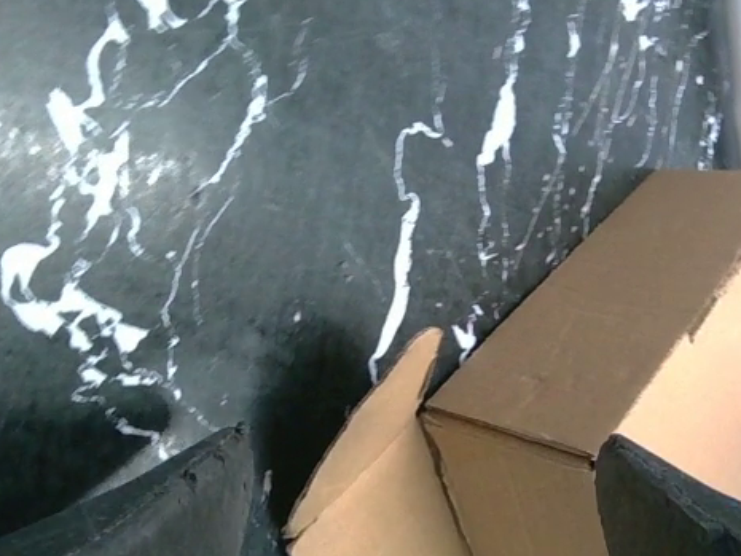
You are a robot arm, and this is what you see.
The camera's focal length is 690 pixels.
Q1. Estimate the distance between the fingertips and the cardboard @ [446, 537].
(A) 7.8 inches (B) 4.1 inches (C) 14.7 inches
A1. B

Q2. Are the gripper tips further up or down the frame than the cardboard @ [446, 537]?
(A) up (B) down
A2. A

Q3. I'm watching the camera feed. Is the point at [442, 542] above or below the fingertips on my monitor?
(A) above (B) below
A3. B

